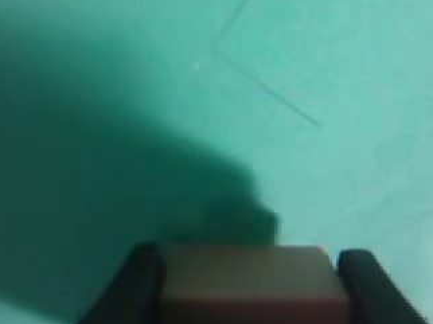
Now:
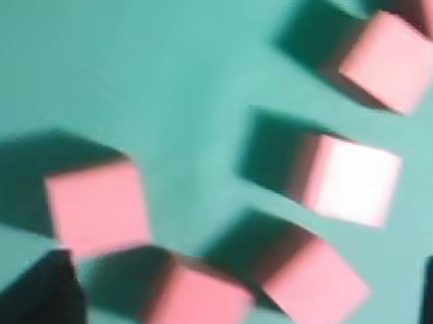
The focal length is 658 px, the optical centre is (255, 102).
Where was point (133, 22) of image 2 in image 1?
[394, 13]
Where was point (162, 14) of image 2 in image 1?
out of view
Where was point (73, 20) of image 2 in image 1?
[279, 6]
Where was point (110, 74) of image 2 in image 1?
[339, 114]
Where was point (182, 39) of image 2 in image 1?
out of view
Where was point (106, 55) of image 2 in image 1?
[336, 77]
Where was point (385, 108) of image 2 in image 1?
out of view
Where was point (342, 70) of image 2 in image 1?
out of view
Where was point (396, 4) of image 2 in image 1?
out of view
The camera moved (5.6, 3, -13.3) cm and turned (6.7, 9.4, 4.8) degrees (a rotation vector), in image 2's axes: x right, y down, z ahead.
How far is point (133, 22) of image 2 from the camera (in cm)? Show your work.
Match in image 1: (394, 13)
Lens distortion: small
Corrected for the turn = (394, 13) rotated by (-6.7, -9.4, -4.8) degrees = (279, 85)
Parallax in x = 279 - 133 = 146 px
Pixels from centre = 279 - 255 = 24 px
Depth = (focal length * move right - pixels from centre * move ahead) / parallax = (658 * 5.6 - 24 * (-13.3)) / 146 = (3684.8 - (-319.2)) / 146 = 4004 / 146 = 27.4 cm
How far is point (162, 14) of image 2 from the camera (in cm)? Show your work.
Match in image 1: out of view, so can't triangulate
Depth by eye ≈ 27.6 cm
